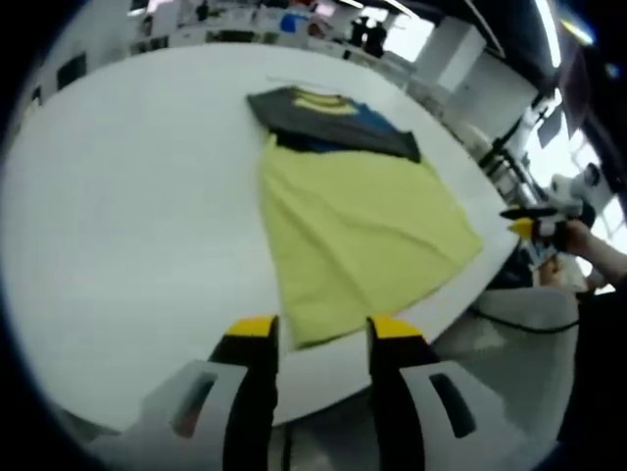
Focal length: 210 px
**Which lies at the greater depth: the spot at (310, 404) or the spot at (340, 328)?**
spot at (340, 328)

**Which lies at the greater depth: the spot at (361, 401) or the spot at (455, 251)?**
spot at (455, 251)

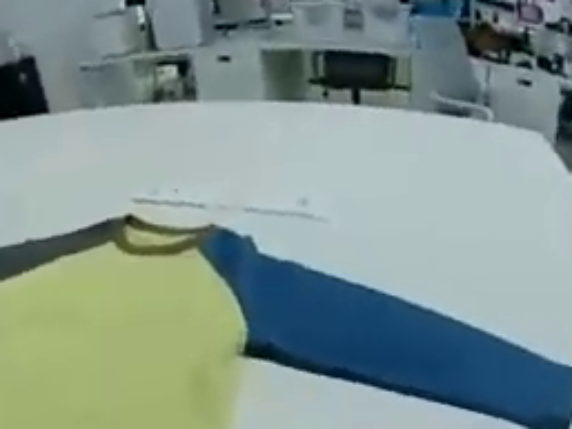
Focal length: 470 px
**Which lies at the greater depth: the spot at (446, 243) or the spot at (76, 43)?**
spot at (76, 43)

**Which lies at the greater depth: the spot at (432, 250) or the spot at (415, 196)?**
spot at (415, 196)

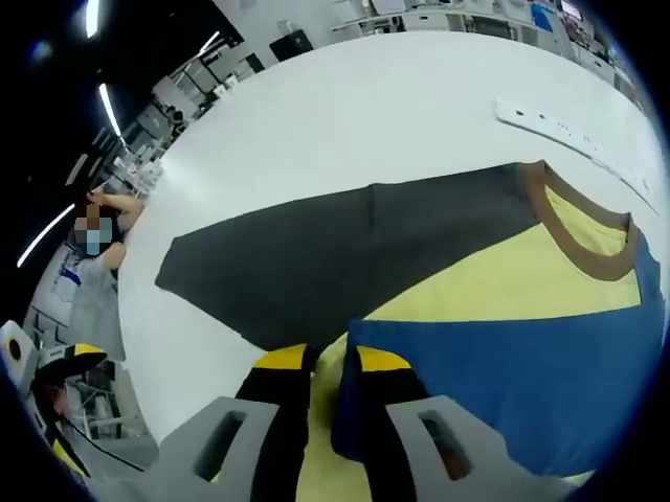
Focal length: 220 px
**Which lies at the greater depth: the spot at (417, 70) or the spot at (404, 145)?**
spot at (417, 70)

**Which lies at the greater depth: the spot at (417, 307) or the spot at (358, 168)?**
spot at (358, 168)

